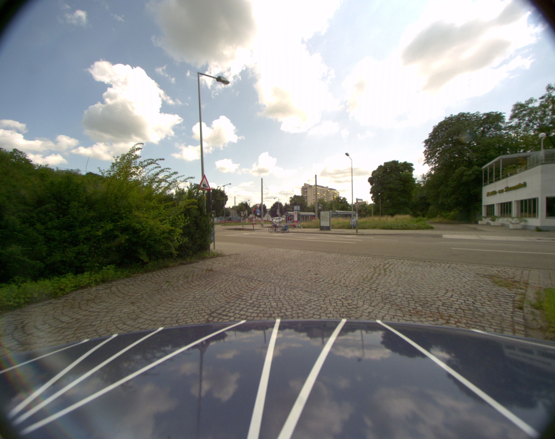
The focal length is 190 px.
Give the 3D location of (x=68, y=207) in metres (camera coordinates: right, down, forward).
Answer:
(-5.14, -0.35, 4.77)

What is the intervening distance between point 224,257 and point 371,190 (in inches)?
2708

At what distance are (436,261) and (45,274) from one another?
11.5m

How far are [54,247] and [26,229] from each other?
574 millimetres

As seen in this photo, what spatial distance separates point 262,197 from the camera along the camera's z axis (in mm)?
43628

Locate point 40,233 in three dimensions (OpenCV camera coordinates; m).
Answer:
(-5.37, 0.26, 4.40)

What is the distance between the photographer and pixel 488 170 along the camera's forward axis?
24.9 meters

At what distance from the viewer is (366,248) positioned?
10571 mm

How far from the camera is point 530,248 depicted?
9.98 metres

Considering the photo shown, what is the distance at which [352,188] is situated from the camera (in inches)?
910

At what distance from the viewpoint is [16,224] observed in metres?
4.08

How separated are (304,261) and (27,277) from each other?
7.26 metres

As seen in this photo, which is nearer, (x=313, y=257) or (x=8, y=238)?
(x=8, y=238)

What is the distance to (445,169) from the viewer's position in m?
29.9

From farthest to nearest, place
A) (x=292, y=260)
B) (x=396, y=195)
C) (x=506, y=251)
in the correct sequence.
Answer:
(x=396, y=195) > (x=506, y=251) > (x=292, y=260)

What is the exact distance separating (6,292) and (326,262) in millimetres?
8137

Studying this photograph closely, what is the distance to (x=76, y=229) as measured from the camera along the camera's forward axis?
4.74m

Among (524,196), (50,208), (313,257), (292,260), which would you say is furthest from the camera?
(524,196)

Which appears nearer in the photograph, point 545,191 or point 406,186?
point 545,191

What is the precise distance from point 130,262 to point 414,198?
3155 inches

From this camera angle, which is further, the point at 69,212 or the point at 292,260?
the point at 292,260

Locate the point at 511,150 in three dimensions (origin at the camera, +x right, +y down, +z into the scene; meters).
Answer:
(30.77, -9.33, 25.72)

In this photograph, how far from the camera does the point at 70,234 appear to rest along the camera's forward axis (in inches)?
184
